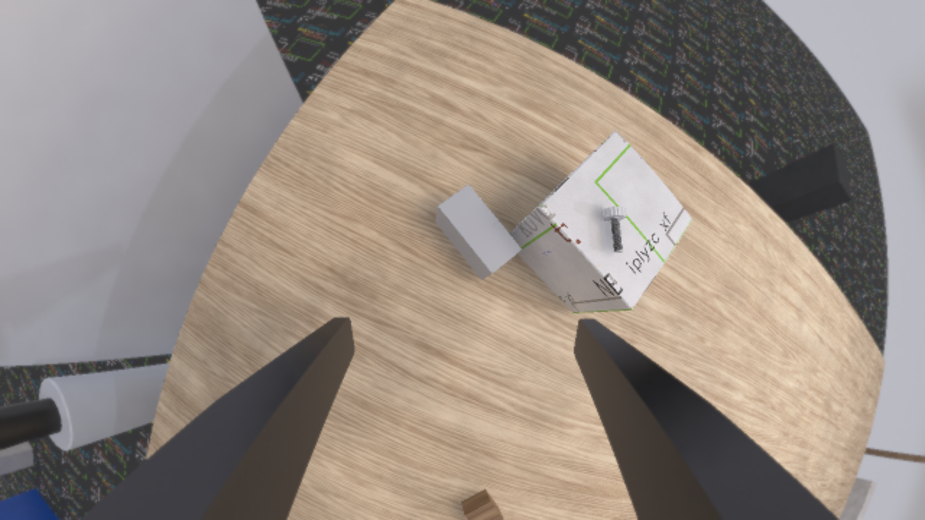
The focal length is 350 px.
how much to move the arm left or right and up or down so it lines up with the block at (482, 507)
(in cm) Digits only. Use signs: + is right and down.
[+1.4, +18.1]
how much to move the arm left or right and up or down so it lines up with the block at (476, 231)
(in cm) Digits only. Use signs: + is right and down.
[+0.8, -1.4]
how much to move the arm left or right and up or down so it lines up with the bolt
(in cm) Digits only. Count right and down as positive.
[+8.8, -2.8]
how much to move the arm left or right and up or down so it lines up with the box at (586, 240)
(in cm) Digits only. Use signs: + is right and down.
[+7.1, -1.9]
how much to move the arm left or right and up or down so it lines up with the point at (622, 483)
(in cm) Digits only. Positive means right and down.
[+15.0, +21.3]
